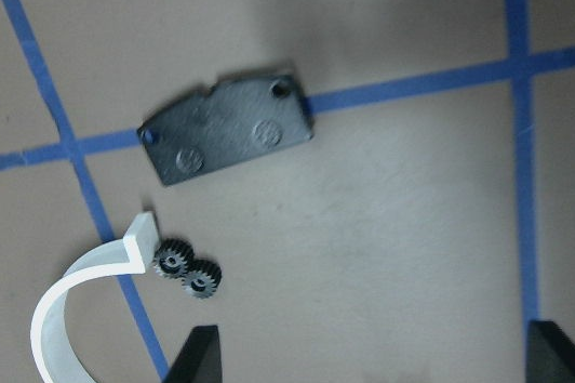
What lateral offset do the fingertips have to make up to be aligned with the gear at pixel <173, 259>, in centimetres? left by 10.7 cm
Distance from the jaw tips to the gear at pixel <173, 259> along the approach axis, in centimetres? 13.4 cm
